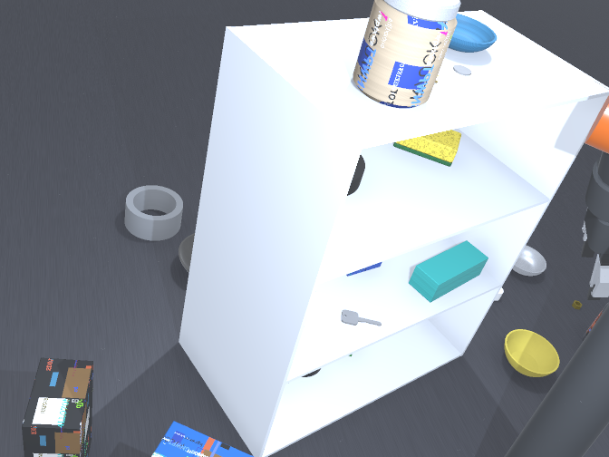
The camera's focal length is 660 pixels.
In this image, the depth of pixel (543,374) is roughly 109.2cm.
The block located at (448,270) lies at roughly 95.6cm from the camera.
The camera sees the key located at (354,318) at a depth of 88.9cm.
The sponge located at (433,146) lies at roughly 90.9cm from the camera.
The distance from the key located at (354,318) to the sponge located at (433,146) is 26.2cm.
Between pixel (359,59) and pixel (304,379), the nearer to the camera turns out to be pixel (359,59).
Of pixel (366,230) and pixel (344,362), the lower depth value goes to pixel (366,230).
The distance from the camera to pixel (102,278) is 108.7cm.
